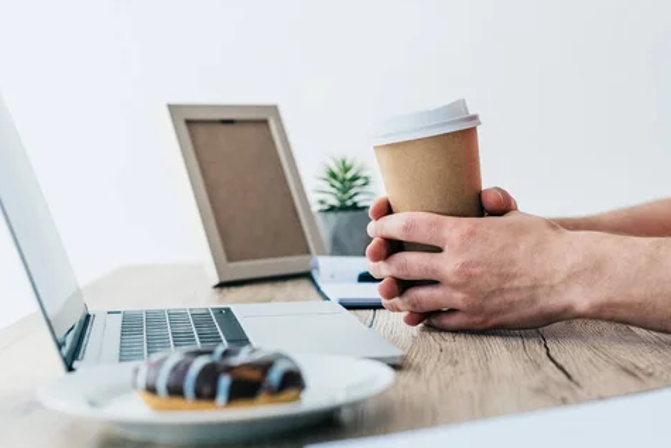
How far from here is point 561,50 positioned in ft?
8.65

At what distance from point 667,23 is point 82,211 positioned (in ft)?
5.70

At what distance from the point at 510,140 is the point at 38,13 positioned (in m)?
1.39

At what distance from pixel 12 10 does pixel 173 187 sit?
668 millimetres

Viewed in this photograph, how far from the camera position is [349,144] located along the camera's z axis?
268 cm

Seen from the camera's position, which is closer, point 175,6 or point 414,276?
point 414,276

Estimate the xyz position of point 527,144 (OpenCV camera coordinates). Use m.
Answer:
(0.55, -0.23, 2.66)

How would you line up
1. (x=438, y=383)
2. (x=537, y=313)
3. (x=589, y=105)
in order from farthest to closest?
1. (x=589, y=105)
2. (x=537, y=313)
3. (x=438, y=383)

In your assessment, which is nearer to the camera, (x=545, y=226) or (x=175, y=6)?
(x=545, y=226)

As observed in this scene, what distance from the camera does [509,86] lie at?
2655 millimetres

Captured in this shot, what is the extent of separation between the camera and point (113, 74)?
2.68m

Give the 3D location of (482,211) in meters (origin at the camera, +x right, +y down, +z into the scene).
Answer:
(0.16, -0.01, 1.02)

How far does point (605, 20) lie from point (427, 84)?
1.74ft

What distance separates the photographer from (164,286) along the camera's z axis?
162 cm

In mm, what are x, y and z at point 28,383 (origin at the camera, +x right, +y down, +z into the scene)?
(-267, 139, 819)

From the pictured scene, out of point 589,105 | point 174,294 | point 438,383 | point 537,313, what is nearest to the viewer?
point 438,383

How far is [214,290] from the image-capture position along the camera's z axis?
1.57 meters

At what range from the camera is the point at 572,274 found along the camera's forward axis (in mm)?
926

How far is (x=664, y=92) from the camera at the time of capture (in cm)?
261

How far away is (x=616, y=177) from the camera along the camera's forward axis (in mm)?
2643

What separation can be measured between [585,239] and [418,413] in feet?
1.18

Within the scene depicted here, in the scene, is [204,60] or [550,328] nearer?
[550,328]

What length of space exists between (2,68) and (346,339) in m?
2.06
